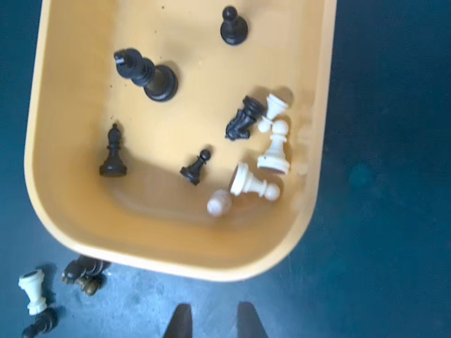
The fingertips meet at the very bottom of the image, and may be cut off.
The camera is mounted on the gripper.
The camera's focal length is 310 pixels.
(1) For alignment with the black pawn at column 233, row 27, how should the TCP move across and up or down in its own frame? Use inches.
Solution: Right 0.8 in, then up 2.5 in
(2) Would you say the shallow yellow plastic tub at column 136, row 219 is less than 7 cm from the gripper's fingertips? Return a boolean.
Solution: False
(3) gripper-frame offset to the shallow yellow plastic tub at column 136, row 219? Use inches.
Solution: Left 1.9 in, then down 2.0 in, then forward 4.3 in
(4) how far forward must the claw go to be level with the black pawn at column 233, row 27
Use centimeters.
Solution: 16.1 cm
